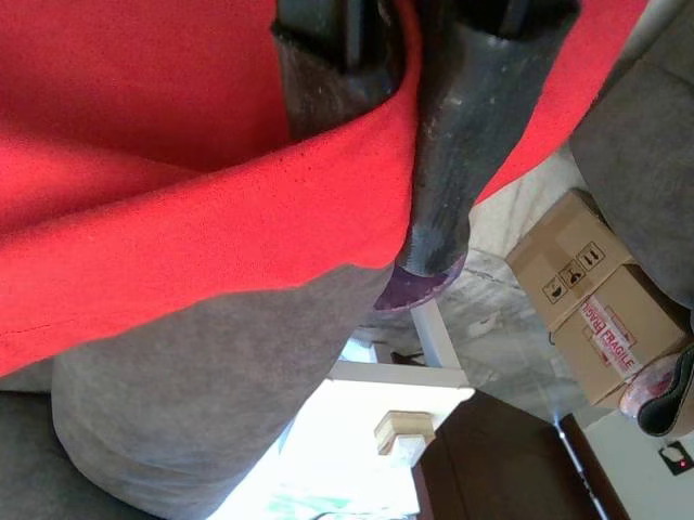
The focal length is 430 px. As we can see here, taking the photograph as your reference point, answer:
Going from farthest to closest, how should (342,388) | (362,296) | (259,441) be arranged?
(342,388)
(259,441)
(362,296)

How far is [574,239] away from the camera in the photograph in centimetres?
94.1

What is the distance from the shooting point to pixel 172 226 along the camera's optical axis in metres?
0.062

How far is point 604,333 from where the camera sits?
843 millimetres

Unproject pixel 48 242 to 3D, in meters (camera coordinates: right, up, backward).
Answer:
(-0.049, 0.004, -0.068)

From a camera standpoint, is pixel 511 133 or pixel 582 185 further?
pixel 582 185

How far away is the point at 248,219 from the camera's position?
6.2 centimetres

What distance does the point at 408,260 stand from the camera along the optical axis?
0.082 m

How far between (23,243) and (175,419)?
15.83 inches

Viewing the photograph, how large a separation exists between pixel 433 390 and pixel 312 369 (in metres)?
0.539

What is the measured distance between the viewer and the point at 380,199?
0.214 feet

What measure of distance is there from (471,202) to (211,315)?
0.289 meters

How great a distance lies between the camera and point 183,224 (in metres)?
0.061

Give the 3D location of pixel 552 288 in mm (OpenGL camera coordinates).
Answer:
(462, -52, -967)

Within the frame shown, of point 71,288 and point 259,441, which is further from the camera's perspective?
point 259,441

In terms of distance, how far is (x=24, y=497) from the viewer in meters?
0.522

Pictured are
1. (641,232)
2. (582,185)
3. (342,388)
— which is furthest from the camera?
(582,185)

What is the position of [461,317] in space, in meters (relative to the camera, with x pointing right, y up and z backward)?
(0.332, -0.156, -1.272)

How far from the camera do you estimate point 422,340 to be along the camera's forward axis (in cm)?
100.2

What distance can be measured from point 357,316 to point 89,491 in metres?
0.474

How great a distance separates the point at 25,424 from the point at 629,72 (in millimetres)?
1076

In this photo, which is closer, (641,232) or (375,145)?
(375,145)

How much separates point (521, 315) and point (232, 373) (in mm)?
1121
